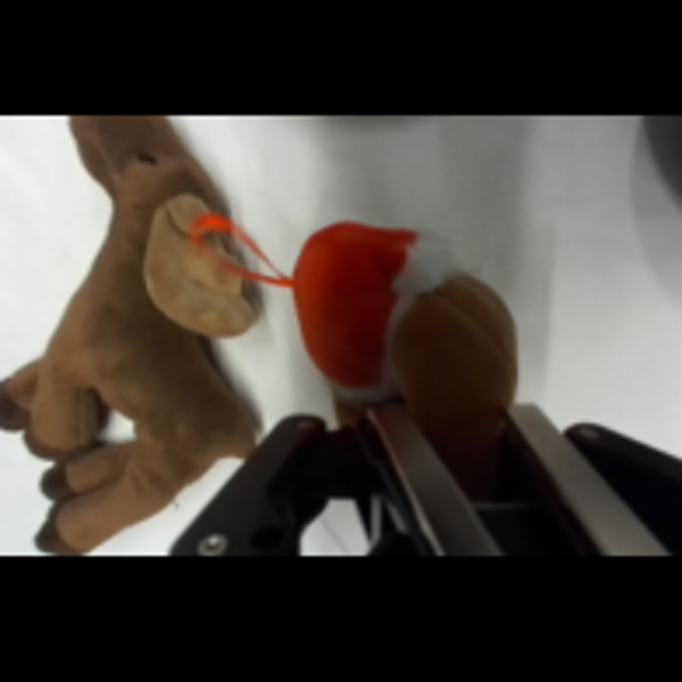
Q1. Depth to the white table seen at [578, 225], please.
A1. 21.9 cm

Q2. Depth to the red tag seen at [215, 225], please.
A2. 19.2 cm

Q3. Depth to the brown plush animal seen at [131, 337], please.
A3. 19.1 cm

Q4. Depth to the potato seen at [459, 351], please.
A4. 12.1 cm

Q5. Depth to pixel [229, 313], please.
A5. 18.5 cm

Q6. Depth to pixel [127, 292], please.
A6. 19.0 cm

